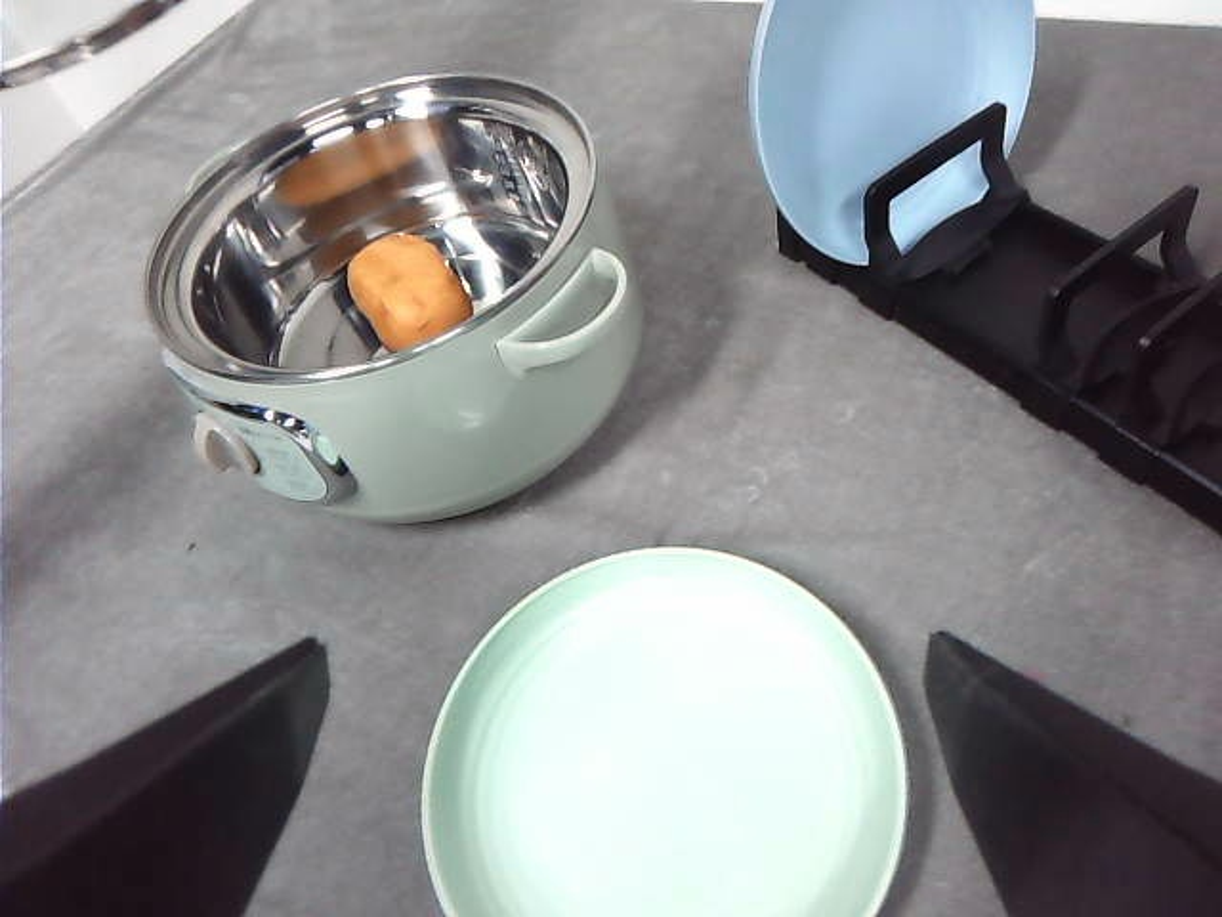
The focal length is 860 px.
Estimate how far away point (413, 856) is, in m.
0.38
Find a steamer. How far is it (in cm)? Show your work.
Position in the image: (489, 432)
Edges: (173, 376), (618, 238)
Size in the image = sqrt((618 - 173)^2 + (376 - 238)^2) = 466 px
Physical size ≈ 22.5 cm
Distance from the camera = focal length * physical size / size in the image = 860 * 22.5 / 466 = 41.5 cm
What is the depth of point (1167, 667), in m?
0.37
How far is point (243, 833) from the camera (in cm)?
9.2
